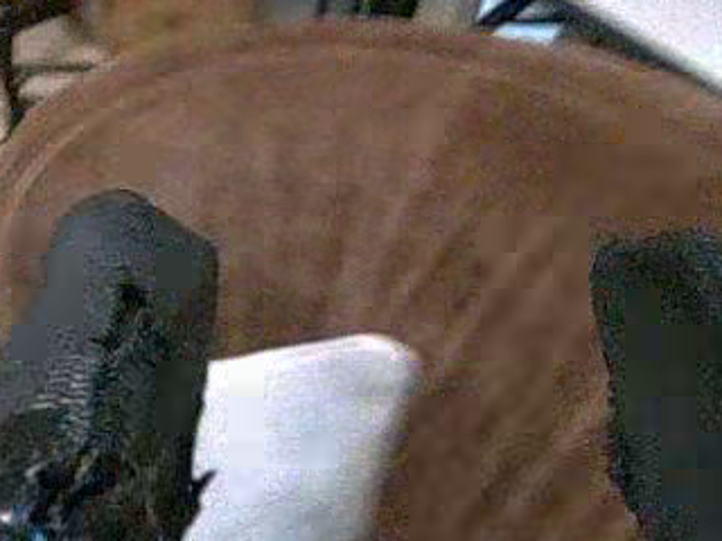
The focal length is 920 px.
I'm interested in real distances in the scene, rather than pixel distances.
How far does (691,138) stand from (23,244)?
0.465 m

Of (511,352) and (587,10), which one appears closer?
(511,352)

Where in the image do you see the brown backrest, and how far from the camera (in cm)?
(472, 183), 61.2 cm

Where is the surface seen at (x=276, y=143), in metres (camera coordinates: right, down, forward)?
(-0.061, -0.091, 0.648)

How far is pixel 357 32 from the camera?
67.9 cm

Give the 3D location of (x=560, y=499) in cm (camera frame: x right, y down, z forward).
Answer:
(11.2, 12.8, 53.7)

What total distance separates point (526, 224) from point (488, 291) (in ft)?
0.163

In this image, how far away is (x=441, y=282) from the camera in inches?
24.16

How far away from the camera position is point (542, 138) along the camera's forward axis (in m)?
0.599

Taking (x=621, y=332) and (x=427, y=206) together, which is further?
(x=427, y=206)

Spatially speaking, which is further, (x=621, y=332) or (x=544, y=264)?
(x=544, y=264)

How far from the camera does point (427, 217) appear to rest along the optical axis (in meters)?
0.624

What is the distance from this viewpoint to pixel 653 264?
3.61 inches

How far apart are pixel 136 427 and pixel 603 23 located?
71.7 centimetres

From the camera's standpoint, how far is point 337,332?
2.178ft

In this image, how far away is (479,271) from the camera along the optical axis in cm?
59.7

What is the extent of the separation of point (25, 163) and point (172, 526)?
0.638 meters

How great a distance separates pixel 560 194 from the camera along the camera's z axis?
58.0cm
